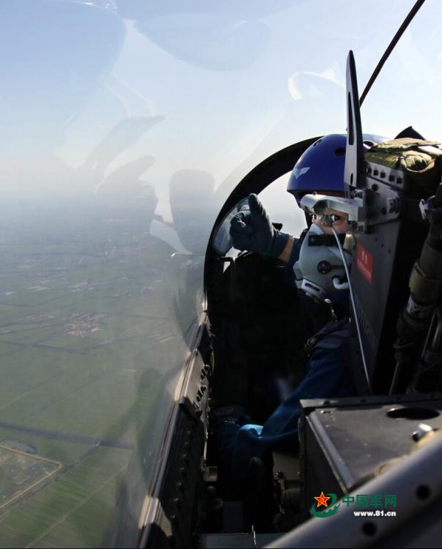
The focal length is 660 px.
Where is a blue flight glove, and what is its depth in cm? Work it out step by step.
Location: (256, 230)
Opposite edges: (238, 211), (279, 255)
Size in pixels = √((279 − 238)² + (255 − 211)²) = 60 px
Real size ≈ 19.6 cm
Distance = focal length × real size / size in pixels = 660 × 19.6 / 60 = 215.6 cm
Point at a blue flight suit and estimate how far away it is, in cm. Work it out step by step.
Location: (288, 411)
Opposite edges: (221, 465), (347, 341)
Size in pixels = √((347 − 221)² + (465 − 341)²) = 177 px
Real size ≈ 42.0 cm
Distance = focal length × real size / size in pixels = 660 × 42.0 / 177 = 156.6 cm
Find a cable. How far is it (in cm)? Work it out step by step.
Location: (354, 308)
Opposite edges: (332, 226), (371, 391)
Size in pixels = √((371 − 332)² + (391 − 226)²) = 170 px
Real size ≈ 37.9 cm
Distance = focal length × real size / size in pixels = 660 × 37.9 / 170 = 147.1 cm
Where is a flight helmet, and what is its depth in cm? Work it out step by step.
Location: (324, 165)
Opposite edges: (288, 192), (367, 133)
Size in pixels = √((367 − 288)² + (192 − 133)²) = 99 px
Real size ≈ 28.2 cm
Distance = focal length × real size / size in pixels = 660 × 28.2 / 99 = 188.0 cm
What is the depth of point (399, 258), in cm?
124.1
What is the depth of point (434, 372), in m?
1.205
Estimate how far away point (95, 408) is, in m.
1.155
